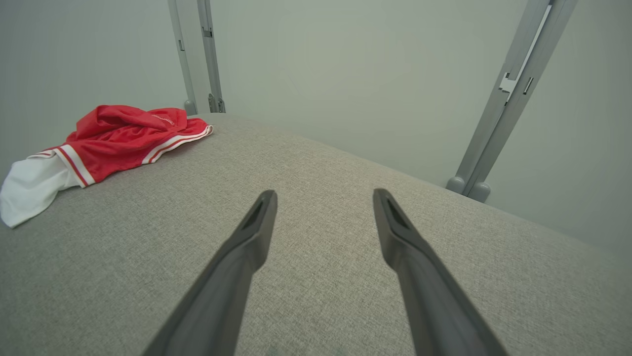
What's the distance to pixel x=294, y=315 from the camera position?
About 179 millimeters.
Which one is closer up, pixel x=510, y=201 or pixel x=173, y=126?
Pixel x=173, y=126.
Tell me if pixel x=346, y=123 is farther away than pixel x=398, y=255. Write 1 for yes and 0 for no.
1
